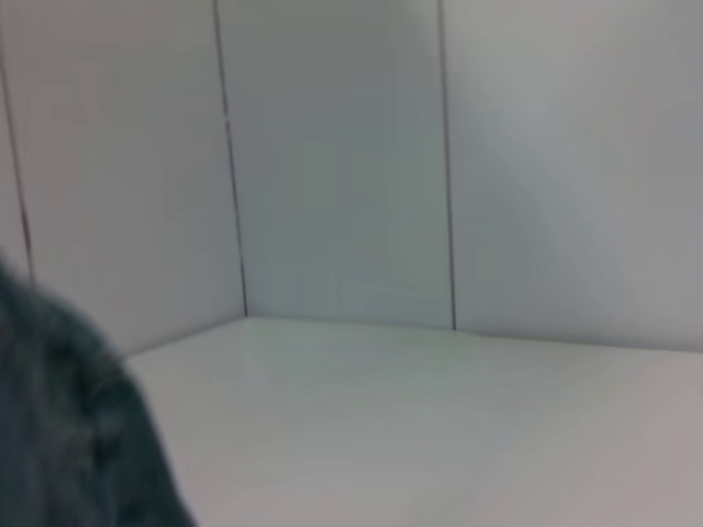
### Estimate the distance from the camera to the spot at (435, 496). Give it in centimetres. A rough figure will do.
47

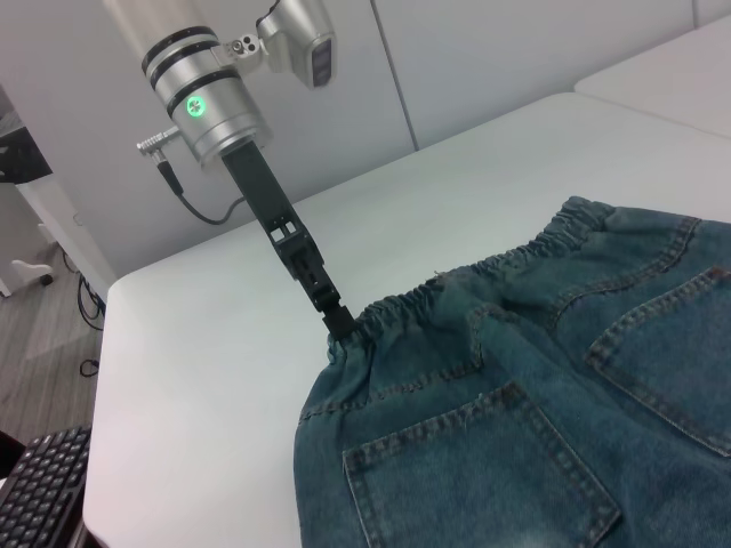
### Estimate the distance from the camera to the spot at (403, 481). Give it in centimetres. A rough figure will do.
38

